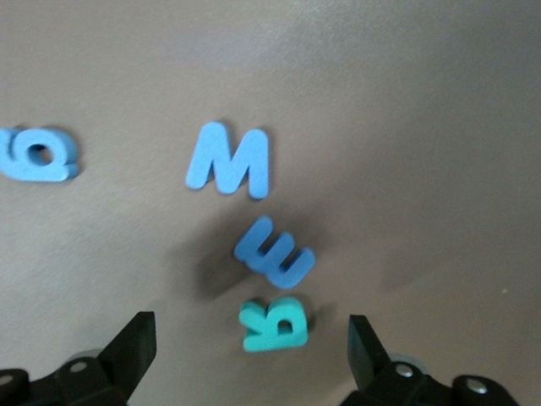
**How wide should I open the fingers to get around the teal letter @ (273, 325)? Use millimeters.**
30 millimeters

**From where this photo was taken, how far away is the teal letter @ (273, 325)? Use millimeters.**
168 millimeters

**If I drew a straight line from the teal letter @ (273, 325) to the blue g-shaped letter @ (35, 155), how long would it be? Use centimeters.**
14.0 centimeters

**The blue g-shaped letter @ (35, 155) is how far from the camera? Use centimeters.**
14.9 centimeters

